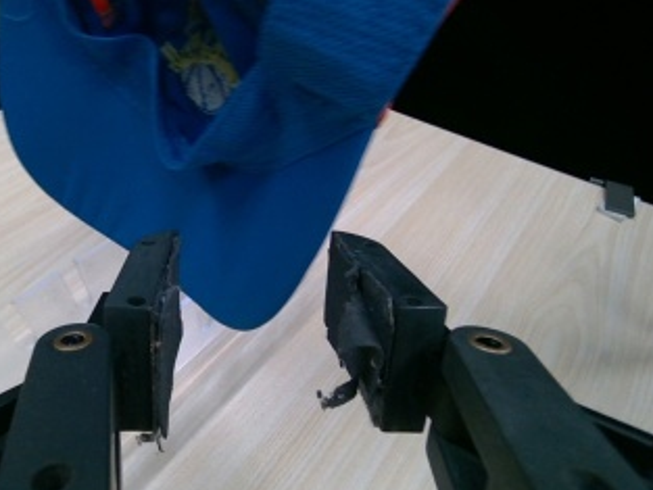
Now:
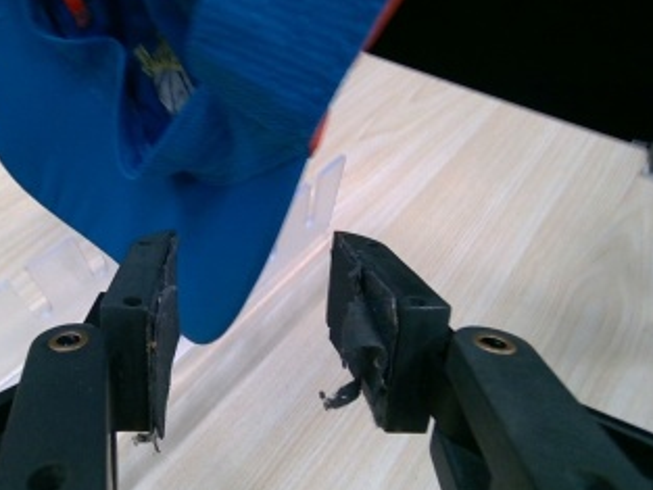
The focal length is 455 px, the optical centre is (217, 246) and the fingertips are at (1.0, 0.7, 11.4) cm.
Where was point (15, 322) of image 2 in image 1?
[0, 353]
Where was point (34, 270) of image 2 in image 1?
[19, 302]
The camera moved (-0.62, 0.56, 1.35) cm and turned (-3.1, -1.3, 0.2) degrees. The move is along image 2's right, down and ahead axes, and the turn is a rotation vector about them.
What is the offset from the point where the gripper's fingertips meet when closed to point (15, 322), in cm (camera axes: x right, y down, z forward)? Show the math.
Match in image 1: (0, 353)
Lens distortion: small
Without the rotation = (0, 353) rotated by (3.1, 1.3, -0.2) degrees = (15, 327)
Disparity in y = 327 - 322 = 5 px, too small to triangulate
Estimated depth ≈ 23.4 cm
Right of the camera = (x - centre x) × depth / focal length = (15 - 217) × 23.4 / 455 = -10.4 cm
Down from the camera = (y - centre y) × depth / focal length = (322 - 246) × 23.4 / 455 = 3.9 cm
From the fingertips = (right, down, depth) - fingertips = (-10.4, 3.9, 23.4) - (1.0, 0.7, 11.4) = (-11.4, 3.2, 12.0) cm
Between the fingers? no
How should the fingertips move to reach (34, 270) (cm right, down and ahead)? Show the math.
Match in image 1: (19, 302)
Lens distortion: small
Without the rotation = (19, 302) rotated by (3.1, 1.3, -0.2) degrees = (32, 277)
Disparity in y = 277 - 270 = 7 px, too small to triangulate
Estimated depth ≈ 22.6 cm
Right of the camera = (x - centre x) × depth / focal length = (34 - 217) × 22.6 / 455 = -9.1 cm
Down from the camera = (y - centre y) × depth / focal length = (270 - 246) × 22.6 / 455 = 1.2 cm
From the fingertips = (right, down, depth) - fingertips = (-9.1, 1.2, 22.6) - (1.0, 0.7, 11.4) = (-10.1, 0.5, 11.2) cm
Between the fingers? no
